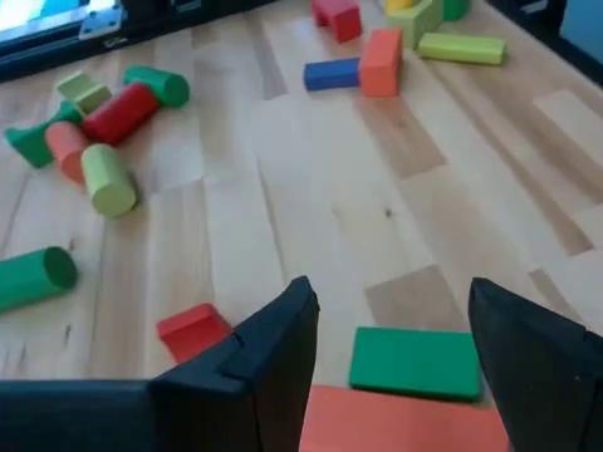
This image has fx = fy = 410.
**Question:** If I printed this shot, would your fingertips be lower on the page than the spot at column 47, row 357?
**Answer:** no

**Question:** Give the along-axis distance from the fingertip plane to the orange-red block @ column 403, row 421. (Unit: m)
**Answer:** 0.041 m

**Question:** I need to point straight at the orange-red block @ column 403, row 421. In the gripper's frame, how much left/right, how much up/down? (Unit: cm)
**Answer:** 1.1 cm to the right, 8.3 cm down

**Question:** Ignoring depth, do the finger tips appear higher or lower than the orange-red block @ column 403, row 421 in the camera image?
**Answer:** higher

